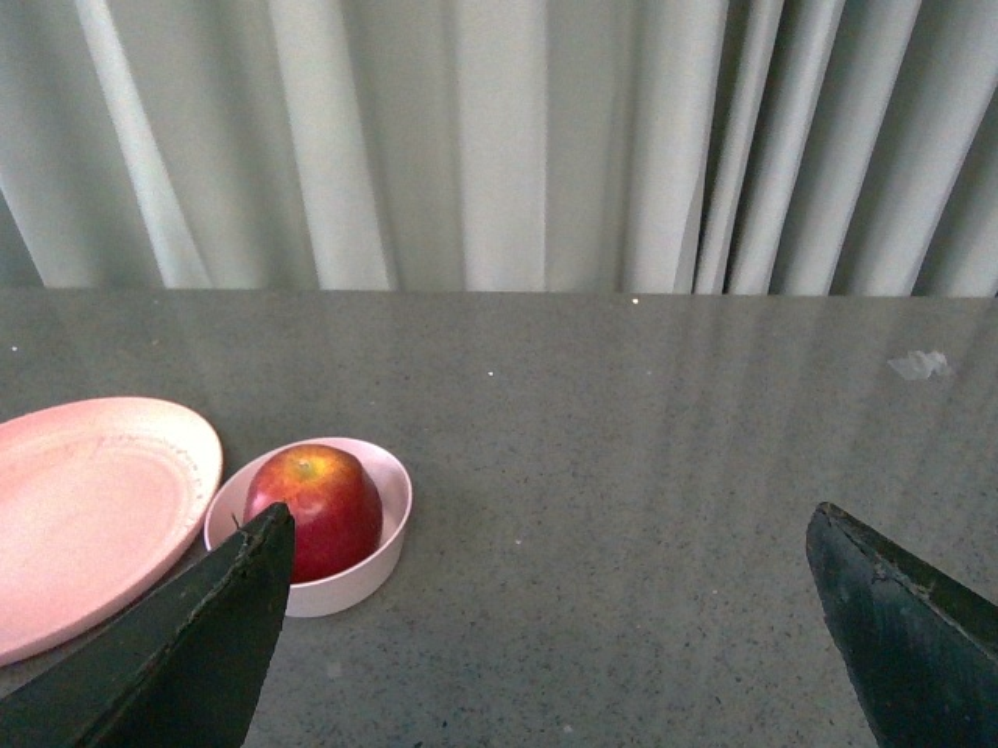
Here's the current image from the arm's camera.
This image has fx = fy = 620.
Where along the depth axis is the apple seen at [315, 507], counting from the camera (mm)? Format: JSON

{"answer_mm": 341}

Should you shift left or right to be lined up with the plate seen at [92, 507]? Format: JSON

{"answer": "left"}

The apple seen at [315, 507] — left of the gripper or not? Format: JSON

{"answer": true}

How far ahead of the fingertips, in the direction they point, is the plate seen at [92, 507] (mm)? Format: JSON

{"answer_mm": 249}

